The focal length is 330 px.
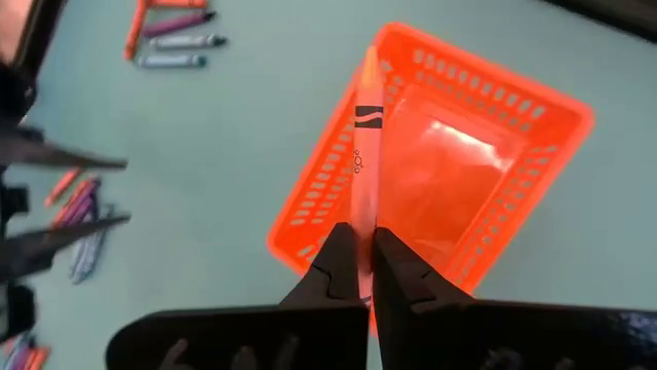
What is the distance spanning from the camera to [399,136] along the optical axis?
0.238 metres

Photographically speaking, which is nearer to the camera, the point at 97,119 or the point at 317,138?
the point at 317,138

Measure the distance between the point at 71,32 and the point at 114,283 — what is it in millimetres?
302

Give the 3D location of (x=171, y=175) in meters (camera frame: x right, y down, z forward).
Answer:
(-0.164, -0.009, 0.334)

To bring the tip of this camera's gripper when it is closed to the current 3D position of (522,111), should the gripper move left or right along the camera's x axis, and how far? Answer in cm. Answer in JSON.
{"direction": "right", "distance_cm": 9.2}

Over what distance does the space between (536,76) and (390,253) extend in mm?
188

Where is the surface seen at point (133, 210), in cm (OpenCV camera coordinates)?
(-21.6, 2.8, 35.6)

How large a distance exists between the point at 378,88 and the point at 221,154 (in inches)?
9.72

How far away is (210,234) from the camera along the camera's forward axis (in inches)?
12.39

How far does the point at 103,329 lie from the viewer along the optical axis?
0.376 meters

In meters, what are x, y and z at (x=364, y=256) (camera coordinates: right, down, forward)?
(0.009, 0.021, 0.095)

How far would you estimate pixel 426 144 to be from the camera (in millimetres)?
230

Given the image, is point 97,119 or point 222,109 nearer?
point 222,109

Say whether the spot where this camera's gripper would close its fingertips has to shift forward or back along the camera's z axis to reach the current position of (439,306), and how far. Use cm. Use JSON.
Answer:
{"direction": "back", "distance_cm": 5.1}

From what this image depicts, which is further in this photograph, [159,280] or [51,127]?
[51,127]

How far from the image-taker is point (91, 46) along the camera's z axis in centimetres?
38.2

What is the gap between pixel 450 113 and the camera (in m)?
0.225

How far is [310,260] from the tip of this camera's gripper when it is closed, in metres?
0.113

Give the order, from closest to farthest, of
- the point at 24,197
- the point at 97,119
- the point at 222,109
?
the point at 24,197 < the point at 222,109 < the point at 97,119

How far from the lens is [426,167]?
0.230 meters

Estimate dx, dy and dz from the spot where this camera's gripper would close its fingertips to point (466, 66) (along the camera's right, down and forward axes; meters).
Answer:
(0.060, -0.081, 0.066)

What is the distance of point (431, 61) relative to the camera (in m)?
0.192

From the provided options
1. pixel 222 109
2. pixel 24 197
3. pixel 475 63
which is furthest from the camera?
pixel 222 109

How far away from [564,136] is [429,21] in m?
0.125

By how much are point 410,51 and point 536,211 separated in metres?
0.125

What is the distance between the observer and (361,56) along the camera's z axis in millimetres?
255

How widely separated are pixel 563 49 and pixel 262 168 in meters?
0.232
